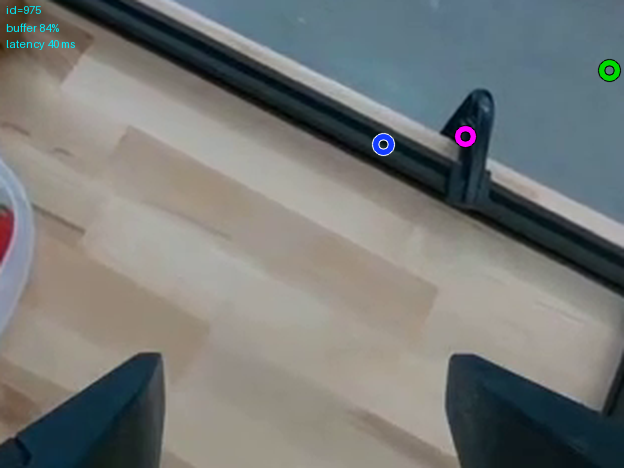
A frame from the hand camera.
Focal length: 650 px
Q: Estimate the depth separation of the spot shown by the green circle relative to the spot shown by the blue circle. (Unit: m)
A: 1.05 meters
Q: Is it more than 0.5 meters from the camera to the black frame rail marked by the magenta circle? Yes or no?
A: no
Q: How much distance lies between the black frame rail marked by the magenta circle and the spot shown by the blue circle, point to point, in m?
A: 0.05 meters
